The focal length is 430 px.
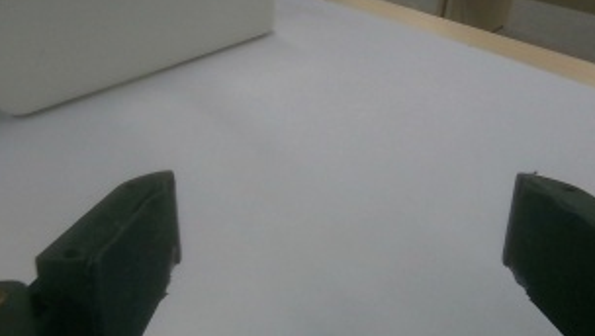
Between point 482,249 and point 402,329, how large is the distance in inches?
2.67

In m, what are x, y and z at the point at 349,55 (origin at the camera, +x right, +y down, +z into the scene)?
(0.050, -0.108, 0.407)

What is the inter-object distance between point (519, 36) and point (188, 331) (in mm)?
2305

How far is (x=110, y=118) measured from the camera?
1.104 ft

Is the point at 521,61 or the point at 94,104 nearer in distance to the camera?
the point at 94,104

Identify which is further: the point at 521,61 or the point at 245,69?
the point at 521,61

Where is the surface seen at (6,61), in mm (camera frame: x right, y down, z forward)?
(-214, -79, 313)

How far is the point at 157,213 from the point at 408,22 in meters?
0.491

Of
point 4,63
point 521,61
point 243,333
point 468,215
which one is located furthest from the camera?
point 521,61

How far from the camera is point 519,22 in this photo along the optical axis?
2165 mm

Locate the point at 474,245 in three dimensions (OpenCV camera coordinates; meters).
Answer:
(0.096, 0.042, 0.227)

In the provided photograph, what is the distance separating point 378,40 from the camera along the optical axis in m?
0.434

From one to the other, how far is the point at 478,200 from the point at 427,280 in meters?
0.071

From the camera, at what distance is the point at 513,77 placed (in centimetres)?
36.5

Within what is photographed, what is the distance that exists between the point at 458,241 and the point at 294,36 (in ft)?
0.973

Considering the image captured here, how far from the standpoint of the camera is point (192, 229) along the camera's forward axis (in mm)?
244

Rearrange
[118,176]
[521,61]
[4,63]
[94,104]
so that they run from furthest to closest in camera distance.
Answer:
1. [521,61]
2. [94,104]
3. [4,63]
4. [118,176]

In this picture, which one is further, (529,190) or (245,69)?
(245,69)

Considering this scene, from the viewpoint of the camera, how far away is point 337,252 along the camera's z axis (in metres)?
0.227

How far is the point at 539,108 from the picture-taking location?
0.326 metres

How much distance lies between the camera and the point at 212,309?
204mm

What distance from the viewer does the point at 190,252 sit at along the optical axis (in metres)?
0.230

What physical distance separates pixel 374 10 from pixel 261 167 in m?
0.345
